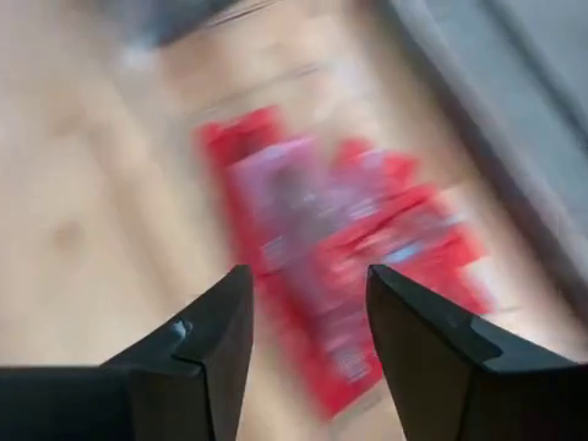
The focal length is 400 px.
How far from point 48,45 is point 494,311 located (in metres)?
0.366

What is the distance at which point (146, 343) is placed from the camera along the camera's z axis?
0.203ft

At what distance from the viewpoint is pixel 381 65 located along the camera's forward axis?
1.039 feet

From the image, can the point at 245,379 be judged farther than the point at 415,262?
No

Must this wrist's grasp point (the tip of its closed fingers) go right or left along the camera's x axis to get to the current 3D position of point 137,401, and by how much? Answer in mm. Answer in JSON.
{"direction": "left", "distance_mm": 21}

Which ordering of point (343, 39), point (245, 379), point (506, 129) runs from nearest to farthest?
point (245, 379) < point (343, 39) < point (506, 129)

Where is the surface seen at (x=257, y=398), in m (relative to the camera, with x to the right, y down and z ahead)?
(-0.022, 0.107, 0.238)

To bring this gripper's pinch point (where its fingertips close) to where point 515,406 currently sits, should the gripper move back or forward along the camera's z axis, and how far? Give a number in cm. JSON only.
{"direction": "back", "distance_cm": 5.7}

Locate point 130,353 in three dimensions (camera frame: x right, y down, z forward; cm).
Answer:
(-2.5, 2.0, 5.9)

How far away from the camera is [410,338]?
0.267ft

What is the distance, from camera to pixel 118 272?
0.807 feet

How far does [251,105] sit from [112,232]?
0.131 m

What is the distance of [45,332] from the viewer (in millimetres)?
231

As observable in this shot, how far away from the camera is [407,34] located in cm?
31.4

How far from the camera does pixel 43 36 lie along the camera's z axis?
0.282 m

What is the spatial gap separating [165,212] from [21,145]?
10.7 cm

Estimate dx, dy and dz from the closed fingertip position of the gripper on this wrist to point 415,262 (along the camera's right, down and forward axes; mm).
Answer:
(69, 8, 144)

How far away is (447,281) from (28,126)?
0.295 meters

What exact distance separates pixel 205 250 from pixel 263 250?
3.9cm

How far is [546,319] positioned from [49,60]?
0.394 m

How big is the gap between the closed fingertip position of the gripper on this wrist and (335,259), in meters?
0.143

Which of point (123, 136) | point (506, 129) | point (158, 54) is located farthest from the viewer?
point (506, 129)

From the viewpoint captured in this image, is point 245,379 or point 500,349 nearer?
point 500,349

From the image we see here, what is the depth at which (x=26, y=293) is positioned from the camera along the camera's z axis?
235 millimetres

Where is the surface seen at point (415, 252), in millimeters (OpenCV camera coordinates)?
(76, 20, 254)

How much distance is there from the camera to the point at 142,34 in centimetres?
28.9

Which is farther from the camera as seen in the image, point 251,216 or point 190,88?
point 190,88
